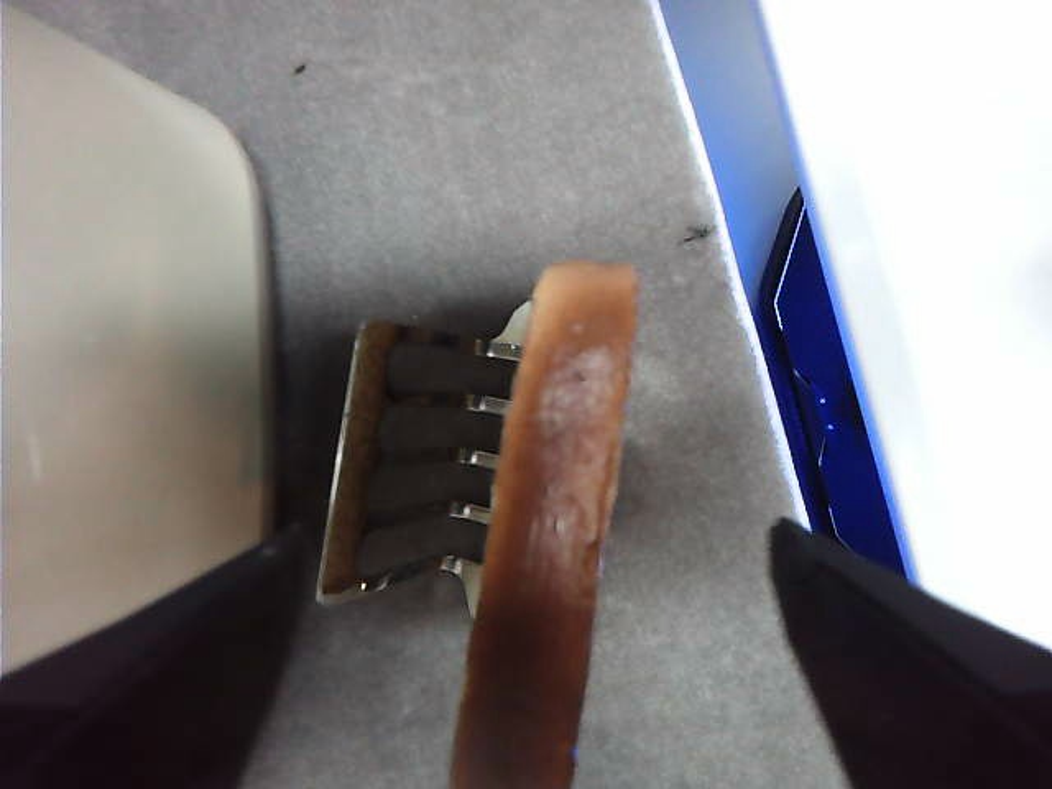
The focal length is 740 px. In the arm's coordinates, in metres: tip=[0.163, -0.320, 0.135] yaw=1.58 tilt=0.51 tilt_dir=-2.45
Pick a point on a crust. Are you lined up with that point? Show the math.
Crust: at (551, 526)
Spot straight below the gripper: (544, 575)
Offset right in the picture ≈ 0.007 m
Offset up in the picture ≈ 0.011 m
Picture right, in the arm's axes = (cos(yaw), sin(yaw)) = (cos(1.58), sin(1.58)) = (-0.009, 1.000)
Picture up, in the arm's axes = (-sin(yaw), cos(yaw)) = (-1.000, -0.009)
Move = offset right * picture right + offset up * picture up = 0.007 * (-0.009, 1.000) + 0.011 * (-1.000, -0.009) = (-0.011, 0.007) m
Goal = tip + move = (0.163, -0.320) + (-0.011, 0.007) = (0.152, -0.313) m
Length of the move = sqrt((-0.011)^2 + 0.007^2) = 0.013 m
Lined up (within 0.02 m)? 0.013 < 0.02, so yes
